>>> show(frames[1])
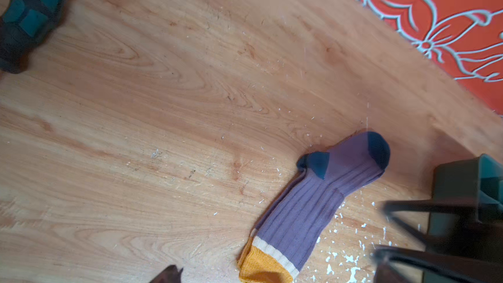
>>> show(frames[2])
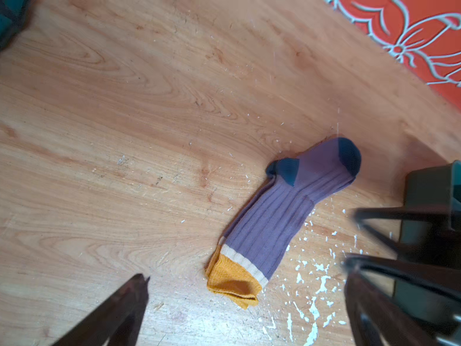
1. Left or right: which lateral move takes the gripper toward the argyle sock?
right
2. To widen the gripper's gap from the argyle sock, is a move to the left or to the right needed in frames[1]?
left
